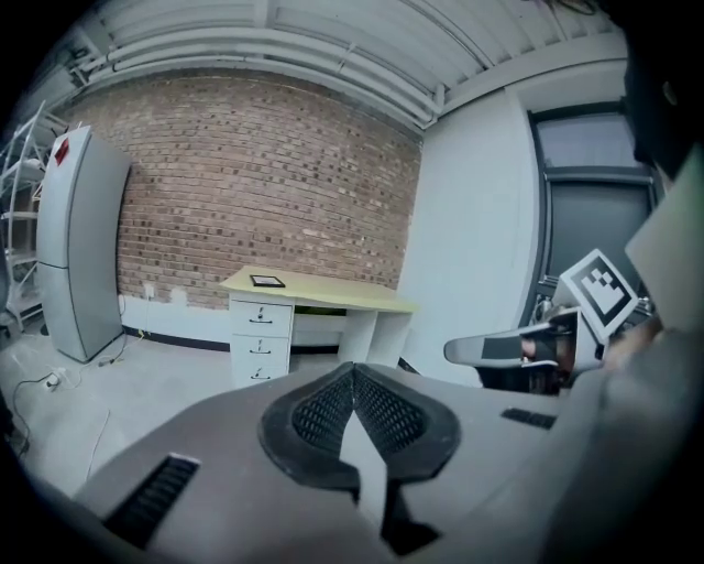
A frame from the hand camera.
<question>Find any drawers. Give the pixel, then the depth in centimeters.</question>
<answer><261, 331>, 77.6 centimeters</answer>
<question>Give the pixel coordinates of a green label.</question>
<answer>I can't spot any green label.</answer>
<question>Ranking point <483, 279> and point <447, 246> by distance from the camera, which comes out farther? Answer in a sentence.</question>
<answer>Of point <483, 279> and point <447, 246>, the more remote from the camera is point <447, 246>.</answer>
